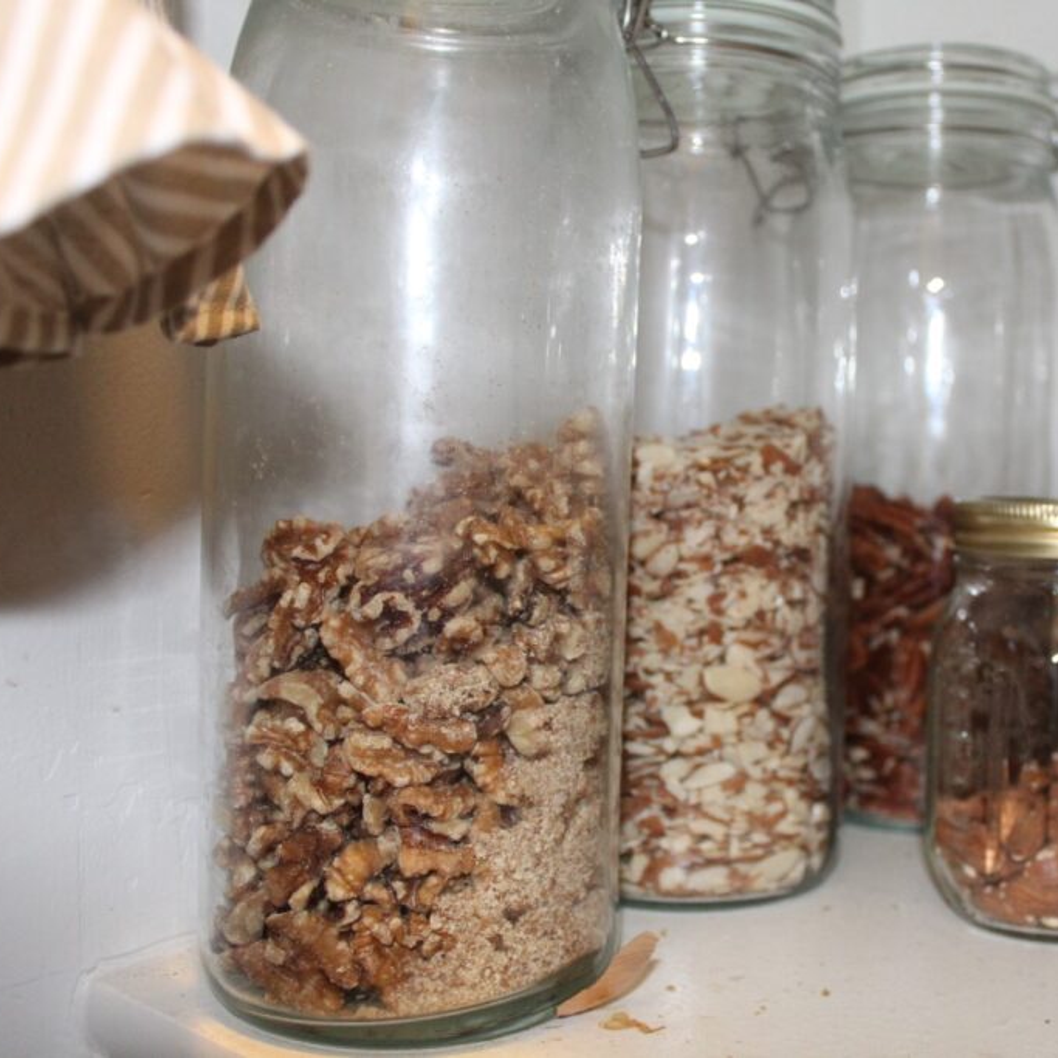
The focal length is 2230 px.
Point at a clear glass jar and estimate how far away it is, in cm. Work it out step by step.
Location: (945, 355)
Endpoints: (888, 818), (976, 51)
Span in pixels = sqrt((976 - 888)^2 + (818 - 51)^2) = 772 px
Real span: about 29.1 cm
Distance from the camera = focal length * real span / span in pixels = 2230 * 29.1 / 772 = 84.1 cm
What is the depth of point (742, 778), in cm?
70.0
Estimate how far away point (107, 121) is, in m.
0.437
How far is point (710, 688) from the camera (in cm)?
69.4
